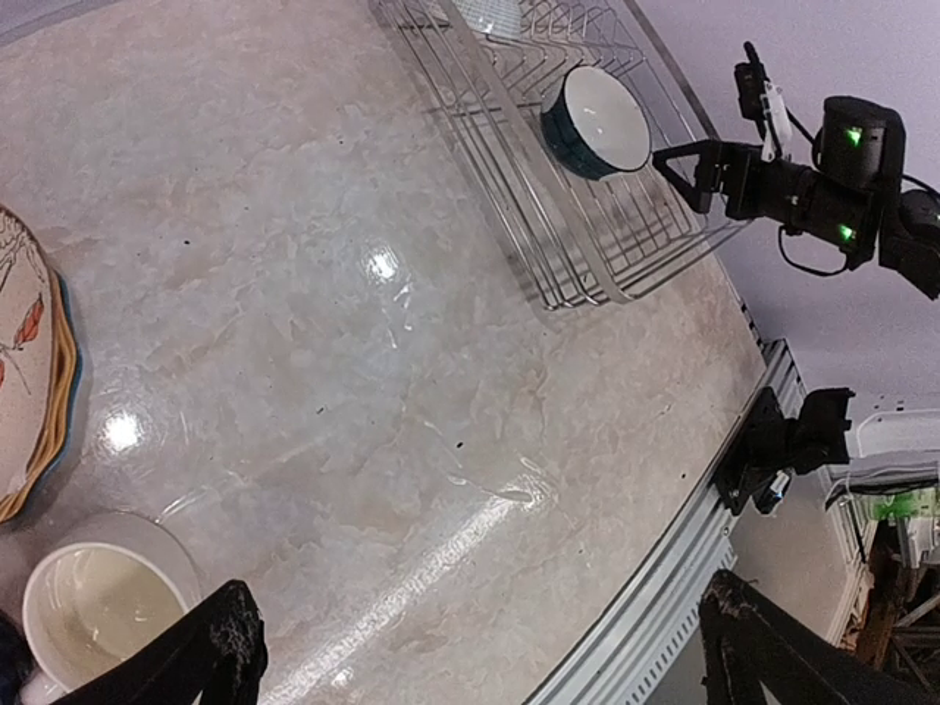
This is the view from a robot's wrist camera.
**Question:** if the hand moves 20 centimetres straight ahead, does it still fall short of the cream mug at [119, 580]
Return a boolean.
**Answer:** false

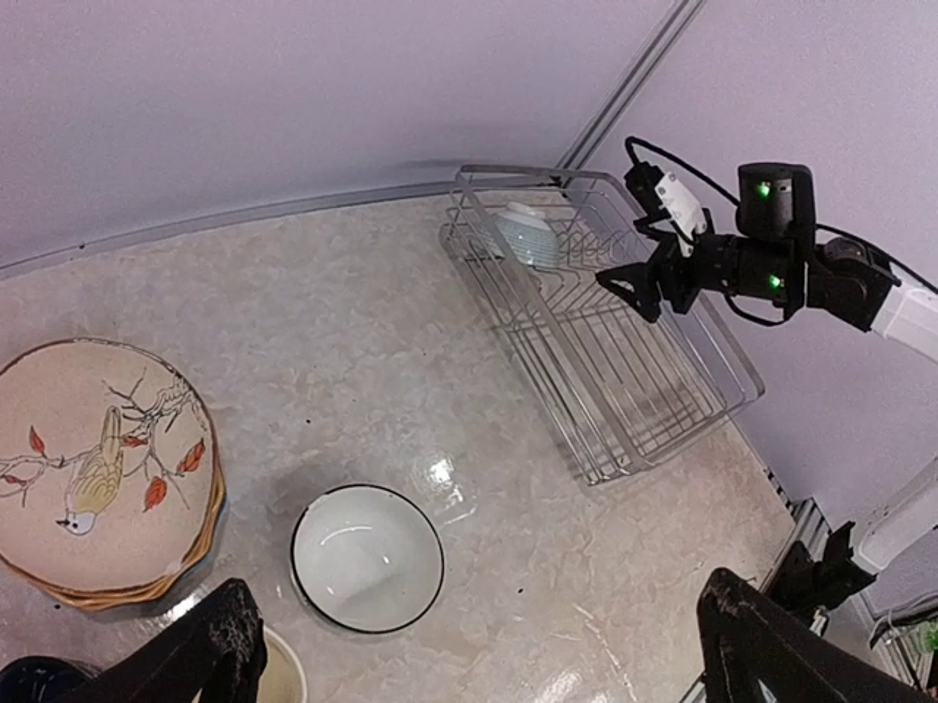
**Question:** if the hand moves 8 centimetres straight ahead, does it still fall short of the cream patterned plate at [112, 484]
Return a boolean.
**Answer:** true

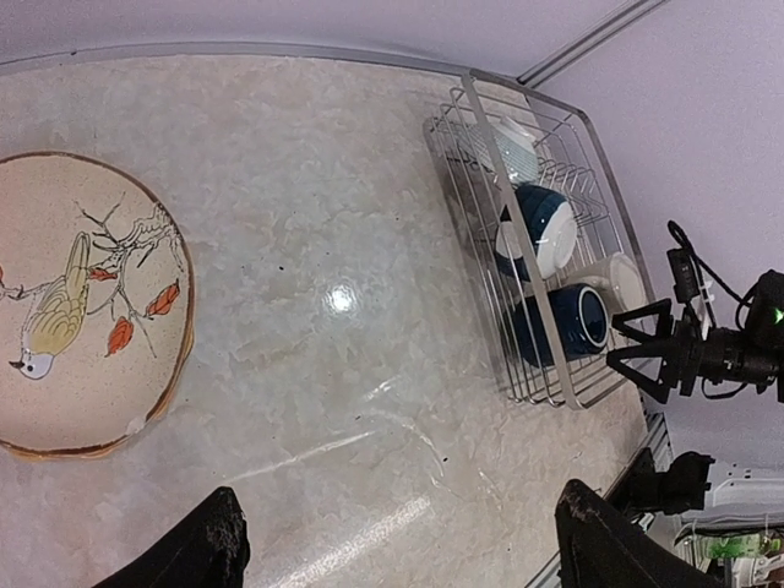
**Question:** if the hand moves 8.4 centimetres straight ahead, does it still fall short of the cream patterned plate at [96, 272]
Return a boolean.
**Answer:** true

